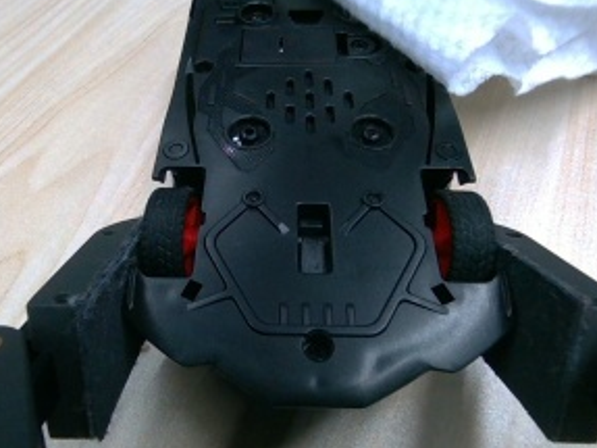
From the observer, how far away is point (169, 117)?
3.54 inches

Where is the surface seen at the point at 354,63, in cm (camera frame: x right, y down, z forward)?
(1.2, -3.5, 9.9)

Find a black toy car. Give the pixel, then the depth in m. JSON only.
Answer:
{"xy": [310, 176], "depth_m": 0.083}

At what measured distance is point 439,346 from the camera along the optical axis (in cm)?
6.9

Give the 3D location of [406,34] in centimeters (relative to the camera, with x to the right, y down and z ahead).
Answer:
(2.3, -4.0, 9.6)

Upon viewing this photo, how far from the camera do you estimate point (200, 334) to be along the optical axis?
0.067 metres

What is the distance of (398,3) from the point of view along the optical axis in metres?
0.108

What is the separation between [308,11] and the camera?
10.9 cm

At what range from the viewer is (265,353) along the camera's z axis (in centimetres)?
6.6

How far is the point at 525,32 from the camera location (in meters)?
0.115

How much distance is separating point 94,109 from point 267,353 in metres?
0.126

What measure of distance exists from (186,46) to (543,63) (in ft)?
0.333

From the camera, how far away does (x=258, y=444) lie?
99 millimetres

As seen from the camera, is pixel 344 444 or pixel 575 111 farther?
pixel 575 111

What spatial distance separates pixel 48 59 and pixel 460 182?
0.532ft

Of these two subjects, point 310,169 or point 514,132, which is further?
point 514,132

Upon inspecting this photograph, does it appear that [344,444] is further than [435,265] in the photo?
Yes
